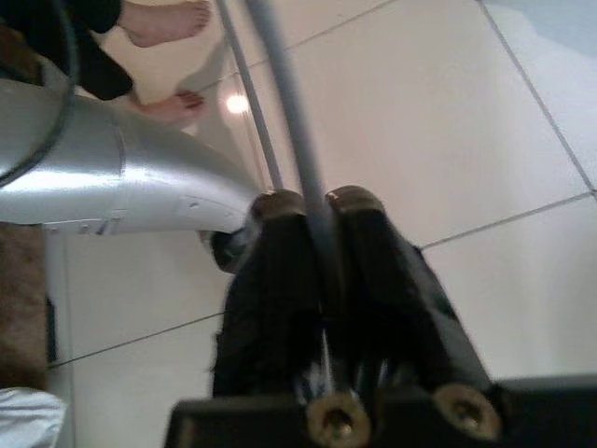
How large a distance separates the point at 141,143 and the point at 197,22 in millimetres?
665

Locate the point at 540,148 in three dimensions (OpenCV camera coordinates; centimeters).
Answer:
(45.0, -13.0, 68.8)

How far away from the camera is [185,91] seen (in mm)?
1012

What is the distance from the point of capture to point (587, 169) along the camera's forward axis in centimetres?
65.2

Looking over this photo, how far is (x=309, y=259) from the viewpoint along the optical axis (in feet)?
0.235

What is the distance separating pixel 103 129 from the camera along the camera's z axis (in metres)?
0.244

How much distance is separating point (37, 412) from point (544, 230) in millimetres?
990

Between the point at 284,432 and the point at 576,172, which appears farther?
the point at 576,172

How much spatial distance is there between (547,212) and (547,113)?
0.195 metres

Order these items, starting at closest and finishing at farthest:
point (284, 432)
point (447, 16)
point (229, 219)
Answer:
1. point (284, 432)
2. point (229, 219)
3. point (447, 16)

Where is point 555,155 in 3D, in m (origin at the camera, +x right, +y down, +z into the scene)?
(0.469, -0.116, 0.676)

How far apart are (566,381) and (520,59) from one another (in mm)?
866

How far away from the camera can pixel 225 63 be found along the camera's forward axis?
0.984 metres

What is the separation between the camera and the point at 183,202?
29.4 centimetres

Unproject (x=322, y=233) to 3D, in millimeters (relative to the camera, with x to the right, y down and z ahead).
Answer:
(5, 3, 78)

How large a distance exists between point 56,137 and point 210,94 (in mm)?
787

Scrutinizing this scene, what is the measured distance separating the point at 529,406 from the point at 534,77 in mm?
851

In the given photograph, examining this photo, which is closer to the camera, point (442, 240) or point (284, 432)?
point (284, 432)

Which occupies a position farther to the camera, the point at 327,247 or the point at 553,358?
the point at 553,358

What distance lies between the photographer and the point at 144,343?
2.686ft

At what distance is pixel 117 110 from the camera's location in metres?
0.260

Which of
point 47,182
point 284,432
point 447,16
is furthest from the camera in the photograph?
point 447,16

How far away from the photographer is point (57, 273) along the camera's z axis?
0.913 m
